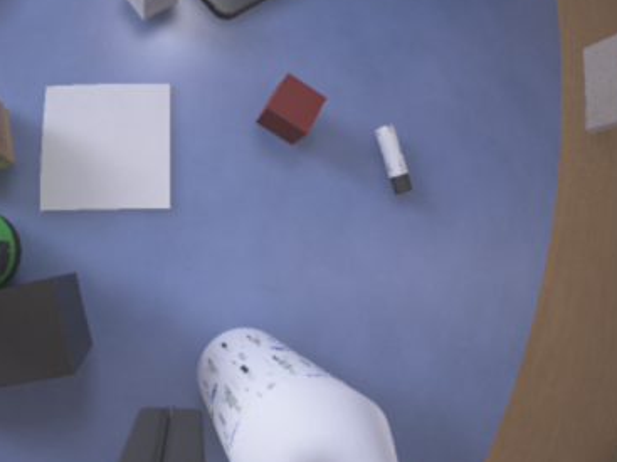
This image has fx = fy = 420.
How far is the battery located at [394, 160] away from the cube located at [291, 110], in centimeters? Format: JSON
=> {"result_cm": 8.9}
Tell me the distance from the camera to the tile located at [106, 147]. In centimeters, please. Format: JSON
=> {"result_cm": 23.9}
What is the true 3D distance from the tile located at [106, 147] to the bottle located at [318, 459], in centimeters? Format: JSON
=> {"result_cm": 21.7}
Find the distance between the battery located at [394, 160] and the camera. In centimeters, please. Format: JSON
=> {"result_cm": 30.2}
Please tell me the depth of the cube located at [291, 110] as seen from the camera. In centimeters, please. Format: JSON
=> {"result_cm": 25.7}
